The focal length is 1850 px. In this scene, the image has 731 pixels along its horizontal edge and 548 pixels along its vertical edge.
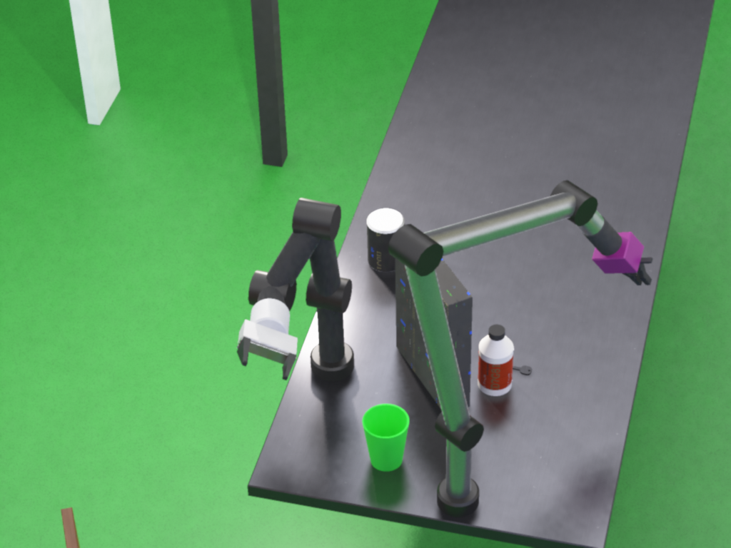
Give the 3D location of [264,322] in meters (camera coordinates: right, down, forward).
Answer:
(-0.171, 0.081, 3.119)

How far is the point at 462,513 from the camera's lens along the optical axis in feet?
10.46

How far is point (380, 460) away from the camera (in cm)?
325.7

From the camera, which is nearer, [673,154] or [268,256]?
[673,154]

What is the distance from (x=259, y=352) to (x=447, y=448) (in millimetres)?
356

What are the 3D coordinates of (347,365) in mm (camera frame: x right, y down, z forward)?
(-34, 171, 3432)

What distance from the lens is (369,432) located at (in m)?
3.21

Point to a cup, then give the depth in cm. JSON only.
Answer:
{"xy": [385, 435], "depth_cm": 330.1}

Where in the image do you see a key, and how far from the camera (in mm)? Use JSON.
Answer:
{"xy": [523, 369], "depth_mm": 3454}

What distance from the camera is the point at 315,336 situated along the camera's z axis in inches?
139.25

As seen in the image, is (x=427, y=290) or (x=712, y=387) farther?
(x=712, y=387)

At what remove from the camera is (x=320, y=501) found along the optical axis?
10.634ft

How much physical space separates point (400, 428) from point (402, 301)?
25.5cm

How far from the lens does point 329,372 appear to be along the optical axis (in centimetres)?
342.6

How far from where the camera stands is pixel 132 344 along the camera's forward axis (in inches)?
174.71

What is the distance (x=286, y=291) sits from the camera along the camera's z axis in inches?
126.21

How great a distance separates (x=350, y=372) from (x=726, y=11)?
8.013 feet

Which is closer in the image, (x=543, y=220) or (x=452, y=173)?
(x=543, y=220)

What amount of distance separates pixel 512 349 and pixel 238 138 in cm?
184.2
